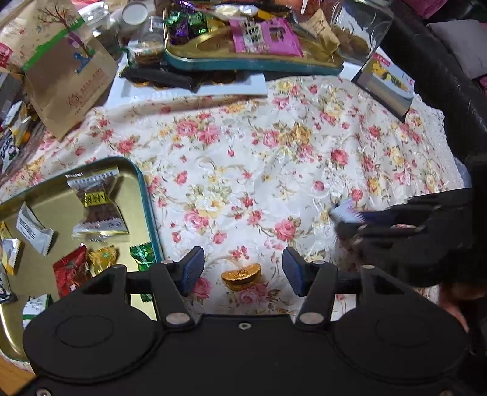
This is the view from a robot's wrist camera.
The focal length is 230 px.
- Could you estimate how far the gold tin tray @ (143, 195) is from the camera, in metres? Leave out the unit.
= 0.203
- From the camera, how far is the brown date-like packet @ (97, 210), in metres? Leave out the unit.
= 0.193
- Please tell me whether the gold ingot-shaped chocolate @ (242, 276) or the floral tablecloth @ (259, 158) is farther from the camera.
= floral tablecloth
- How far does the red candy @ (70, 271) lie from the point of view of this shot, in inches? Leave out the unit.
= 6.4
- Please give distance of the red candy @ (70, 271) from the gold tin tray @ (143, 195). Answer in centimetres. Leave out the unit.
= 11.0
